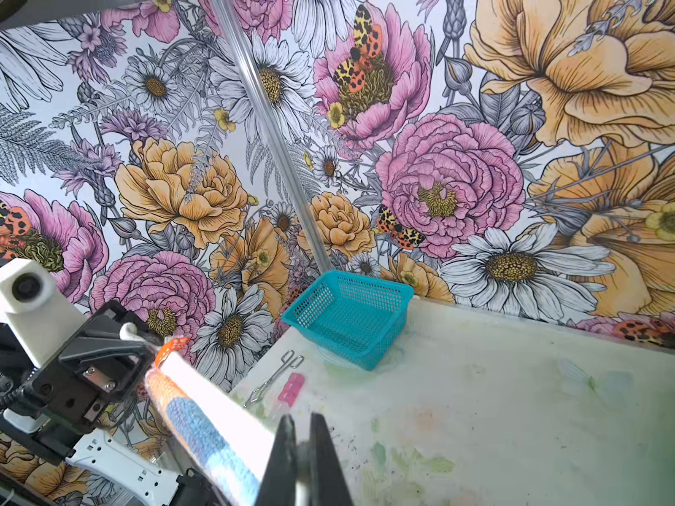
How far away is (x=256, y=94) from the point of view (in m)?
0.876

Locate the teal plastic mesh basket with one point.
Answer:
(343, 315)

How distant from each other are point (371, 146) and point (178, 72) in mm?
540

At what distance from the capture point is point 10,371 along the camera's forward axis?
0.750ft

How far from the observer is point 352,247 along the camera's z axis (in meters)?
1.044

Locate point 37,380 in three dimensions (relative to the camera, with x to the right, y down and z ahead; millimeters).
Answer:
(-229, 90, 185)

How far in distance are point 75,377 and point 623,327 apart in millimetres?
919

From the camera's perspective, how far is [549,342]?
685mm

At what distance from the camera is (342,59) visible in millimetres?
700

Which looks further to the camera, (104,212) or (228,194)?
(228,194)

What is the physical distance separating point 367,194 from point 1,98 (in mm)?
835

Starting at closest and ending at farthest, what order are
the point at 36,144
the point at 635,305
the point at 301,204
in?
1. the point at 36,144
2. the point at 635,305
3. the point at 301,204

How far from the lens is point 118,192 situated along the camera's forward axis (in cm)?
63.7

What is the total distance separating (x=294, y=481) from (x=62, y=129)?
0.816 meters

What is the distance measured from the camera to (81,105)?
0.574 meters

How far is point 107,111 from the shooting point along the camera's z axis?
61.0 centimetres

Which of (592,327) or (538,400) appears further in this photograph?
(592,327)

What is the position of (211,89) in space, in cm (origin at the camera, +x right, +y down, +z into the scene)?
(-35.9, -43.2, 78.6)
